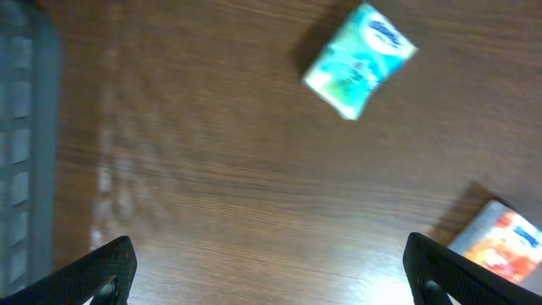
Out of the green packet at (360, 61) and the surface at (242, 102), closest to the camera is the green packet at (360, 61).
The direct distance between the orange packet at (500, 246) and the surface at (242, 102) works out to 25.8 cm.
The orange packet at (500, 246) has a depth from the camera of 23.5 cm.
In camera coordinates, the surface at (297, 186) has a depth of 26.4 cm.
